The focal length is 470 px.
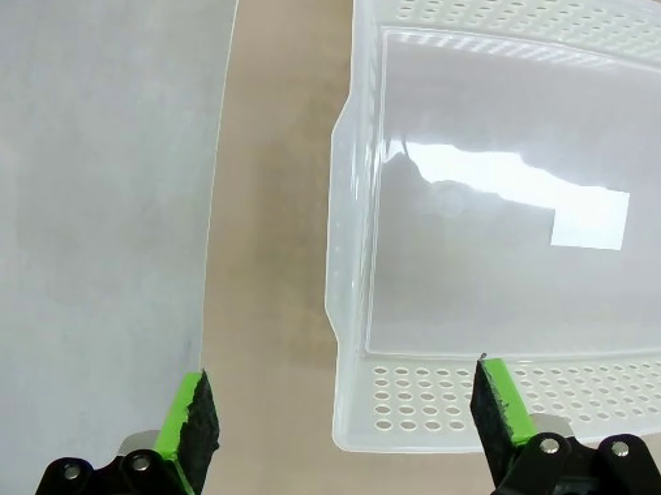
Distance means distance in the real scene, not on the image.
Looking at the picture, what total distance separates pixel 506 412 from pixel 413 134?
0.160m

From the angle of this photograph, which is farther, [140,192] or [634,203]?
[140,192]

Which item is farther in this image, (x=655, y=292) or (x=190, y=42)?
(x=190, y=42)

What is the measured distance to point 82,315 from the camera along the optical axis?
1.228 metres

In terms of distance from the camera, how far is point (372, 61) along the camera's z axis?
0.179 meters

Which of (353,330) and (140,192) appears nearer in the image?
(353,330)

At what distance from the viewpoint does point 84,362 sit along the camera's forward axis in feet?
4.156

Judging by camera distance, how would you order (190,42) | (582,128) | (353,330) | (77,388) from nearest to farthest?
(353,330) < (582,128) < (190,42) < (77,388)

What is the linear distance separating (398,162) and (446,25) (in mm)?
78

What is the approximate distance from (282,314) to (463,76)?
16.7 centimetres

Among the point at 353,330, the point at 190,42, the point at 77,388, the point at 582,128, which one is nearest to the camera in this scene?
the point at 353,330

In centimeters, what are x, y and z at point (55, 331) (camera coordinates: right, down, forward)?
(-83.0, 25.9, 124.9)

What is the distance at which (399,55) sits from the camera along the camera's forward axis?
232mm

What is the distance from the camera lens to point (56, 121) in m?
1.099

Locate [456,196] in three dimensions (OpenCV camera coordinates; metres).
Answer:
(0.069, -0.028, 0.249)

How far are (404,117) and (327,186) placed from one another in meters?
0.055

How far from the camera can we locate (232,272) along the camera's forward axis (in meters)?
0.266

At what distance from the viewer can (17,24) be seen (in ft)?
3.397

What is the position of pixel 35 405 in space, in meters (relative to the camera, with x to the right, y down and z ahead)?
(-0.999, 0.546, 1.328)

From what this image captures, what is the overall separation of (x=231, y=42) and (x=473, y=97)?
0.438ft

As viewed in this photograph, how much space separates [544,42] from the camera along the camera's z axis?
0.729 ft

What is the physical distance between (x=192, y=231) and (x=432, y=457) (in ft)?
3.177

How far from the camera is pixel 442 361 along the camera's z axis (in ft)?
0.887
